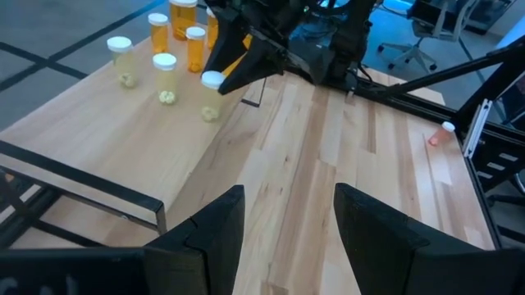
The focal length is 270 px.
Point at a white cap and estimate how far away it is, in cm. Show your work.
Position in the image: (212, 78)
Edge pixels: (202, 74), (220, 83)
Size in the image = sqrt((220 - 202)^2 + (83 - 74)^2) = 20 px
Physical size: about 2.4 cm
Distance from the camera = focal length * physical size / size in the image = 270 * 2.4 / 20 = 32.4 cm
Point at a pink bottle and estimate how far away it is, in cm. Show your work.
Position in the image: (441, 136)
Edge pixels: (434, 145), (452, 124)
Size in the image = sqrt((452 - 434)^2 + (145 - 124)^2) = 28 px
Physical size: about 6.4 cm
Distance from the camera = focal length * physical size / size in the image = 270 * 6.4 / 28 = 61.7 cm
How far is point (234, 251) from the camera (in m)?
0.085
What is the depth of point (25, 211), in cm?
34.0
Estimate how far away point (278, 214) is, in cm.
44.5
